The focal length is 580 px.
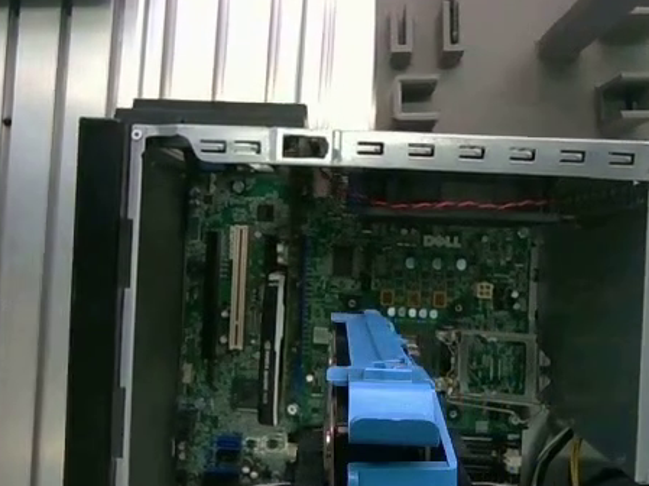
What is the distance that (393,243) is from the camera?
0.404 meters

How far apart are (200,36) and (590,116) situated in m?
0.295

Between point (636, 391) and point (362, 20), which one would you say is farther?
point (362, 20)

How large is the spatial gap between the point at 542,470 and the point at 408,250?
18.0 cm

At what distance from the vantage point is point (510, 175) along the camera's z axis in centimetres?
25.0

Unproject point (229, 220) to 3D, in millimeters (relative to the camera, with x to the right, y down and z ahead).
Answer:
(-67, -16, 409)

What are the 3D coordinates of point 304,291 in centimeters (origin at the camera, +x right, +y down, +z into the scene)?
(-1.4, 3.4, 40.7)

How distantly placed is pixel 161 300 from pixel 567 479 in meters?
0.312

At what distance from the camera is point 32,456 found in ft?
1.430

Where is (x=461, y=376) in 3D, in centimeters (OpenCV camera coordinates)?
(9.5, 9.2, 39.4)

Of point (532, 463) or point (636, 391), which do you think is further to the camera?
point (532, 463)

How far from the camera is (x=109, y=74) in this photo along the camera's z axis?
0.434 meters

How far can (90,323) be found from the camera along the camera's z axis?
254mm

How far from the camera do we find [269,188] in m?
0.408

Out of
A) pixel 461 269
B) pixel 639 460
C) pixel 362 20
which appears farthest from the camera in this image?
pixel 362 20

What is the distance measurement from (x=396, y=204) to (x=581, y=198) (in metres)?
0.138

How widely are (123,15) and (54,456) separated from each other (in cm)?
33.7

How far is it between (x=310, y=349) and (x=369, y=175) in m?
0.179

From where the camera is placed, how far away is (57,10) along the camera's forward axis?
0.436m

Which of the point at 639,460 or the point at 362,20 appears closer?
the point at 639,460

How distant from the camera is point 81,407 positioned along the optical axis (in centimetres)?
25.4

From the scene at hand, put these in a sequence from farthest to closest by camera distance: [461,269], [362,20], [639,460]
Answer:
[362,20] → [461,269] → [639,460]

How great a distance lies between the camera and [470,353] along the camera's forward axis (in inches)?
15.78
